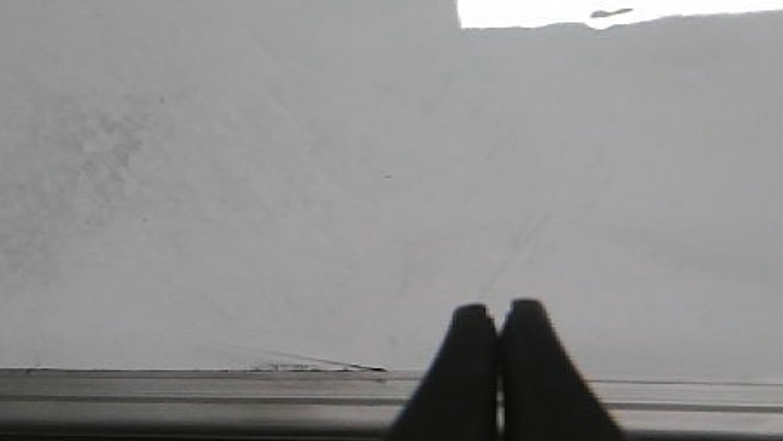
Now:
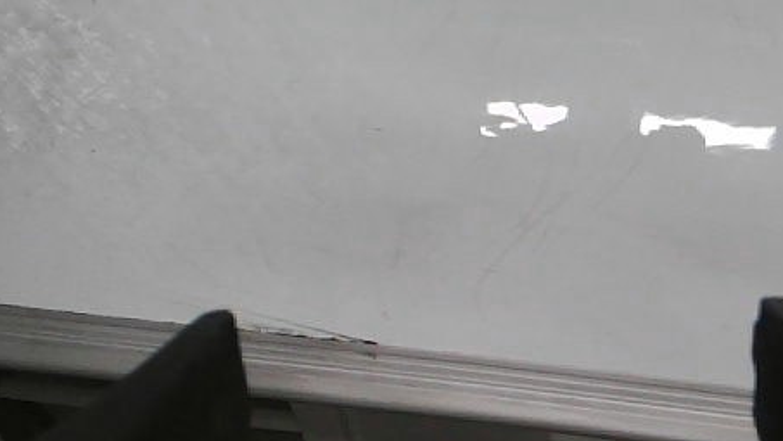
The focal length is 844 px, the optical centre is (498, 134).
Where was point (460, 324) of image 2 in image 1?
hidden
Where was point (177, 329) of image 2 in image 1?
[200, 376]
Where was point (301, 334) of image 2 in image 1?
[315, 368]
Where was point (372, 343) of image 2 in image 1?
[381, 370]
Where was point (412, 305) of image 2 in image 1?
[417, 329]
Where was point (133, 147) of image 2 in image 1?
[180, 214]
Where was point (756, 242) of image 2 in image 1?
[718, 237]
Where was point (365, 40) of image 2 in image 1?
[377, 107]
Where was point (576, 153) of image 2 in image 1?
[555, 177]
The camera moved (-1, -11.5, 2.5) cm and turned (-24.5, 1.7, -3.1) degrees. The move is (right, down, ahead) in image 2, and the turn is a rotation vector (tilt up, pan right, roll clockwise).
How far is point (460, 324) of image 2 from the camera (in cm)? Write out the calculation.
In image 1: hidden, so can't triangulate
Depth by eye ≈ 26.5 cm
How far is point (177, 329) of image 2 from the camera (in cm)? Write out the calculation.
In image 1: (200, 376)
Lens distortion: small
With the camera's turn undone = (200, 376) rotated by (24.5, -1.7, 3.1) degrees = (176, -8)
Parallax in y = -8 − 329 = -337 px
Pixels from centre = -8 − 134 = -142 px
Depth = (focal length × move down − pixels from centre × move ahead) ÷ parallax = (844 × (-11.5) − (-142) × 2.5) ÷ (-337) = (-9706 − (-355)) ÷ (-337) = -9351 ÷ (-337) = 27.7 cm
